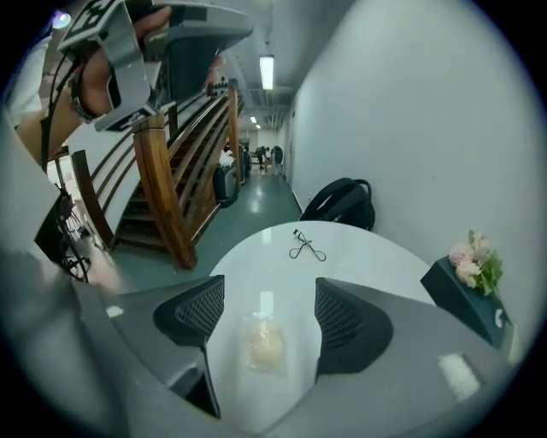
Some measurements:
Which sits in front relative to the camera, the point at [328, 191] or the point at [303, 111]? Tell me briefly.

Looks like the point at [328, 191].

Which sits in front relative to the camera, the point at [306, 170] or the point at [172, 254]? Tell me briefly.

Looks like the point at [172, 254].

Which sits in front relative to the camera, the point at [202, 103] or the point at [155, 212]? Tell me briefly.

Looks like the point at [155, 212].

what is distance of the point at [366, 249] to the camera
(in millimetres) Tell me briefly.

287 mm.

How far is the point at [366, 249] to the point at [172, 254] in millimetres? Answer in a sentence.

It's about 1242 mm.

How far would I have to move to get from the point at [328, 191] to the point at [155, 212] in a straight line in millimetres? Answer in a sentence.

It comes to 1090 mm.

